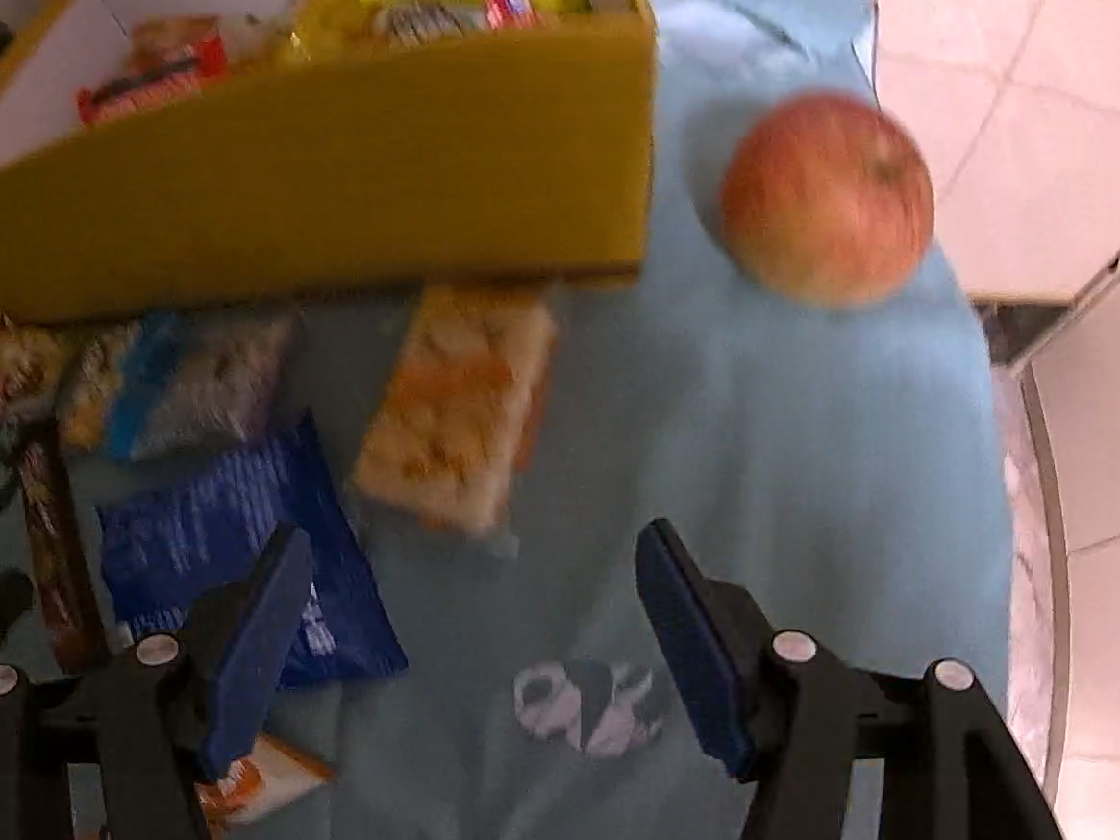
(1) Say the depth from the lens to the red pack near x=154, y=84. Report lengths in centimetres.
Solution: 23.6
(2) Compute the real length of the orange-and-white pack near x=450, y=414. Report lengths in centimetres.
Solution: 8.0
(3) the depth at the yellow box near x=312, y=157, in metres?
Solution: 0.154
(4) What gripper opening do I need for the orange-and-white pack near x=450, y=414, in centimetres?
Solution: 4.8
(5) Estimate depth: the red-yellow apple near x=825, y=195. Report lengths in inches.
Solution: 6.0
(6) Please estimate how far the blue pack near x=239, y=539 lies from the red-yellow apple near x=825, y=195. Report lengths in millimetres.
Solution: 212
